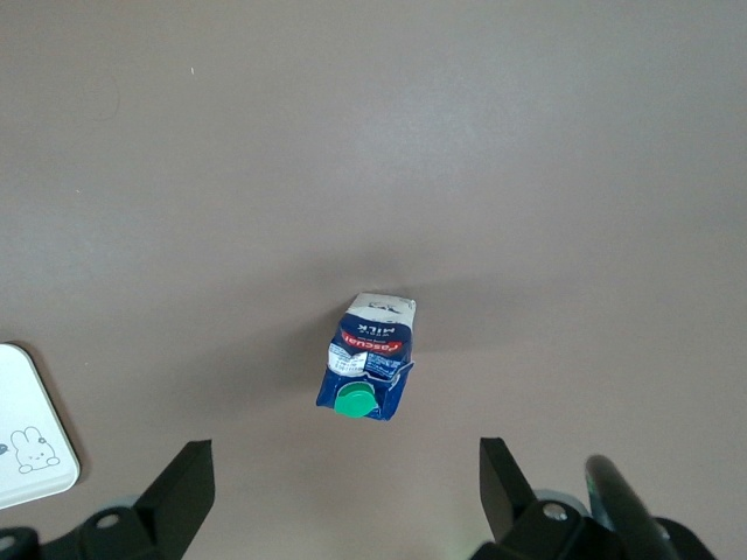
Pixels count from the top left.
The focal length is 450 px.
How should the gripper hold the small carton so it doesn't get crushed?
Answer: Gently, by its sides
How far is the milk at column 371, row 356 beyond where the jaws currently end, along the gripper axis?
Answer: 209 millimetres.
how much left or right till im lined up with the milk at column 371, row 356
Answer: Best guess: 9 millimetres to the right.
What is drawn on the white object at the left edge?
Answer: A cartoon rabbit
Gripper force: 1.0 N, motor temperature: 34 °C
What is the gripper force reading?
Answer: The gripper force reading is 1.0 N.
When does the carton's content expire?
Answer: The photo doesn't show an expiry date that I can read, so I can't tell.
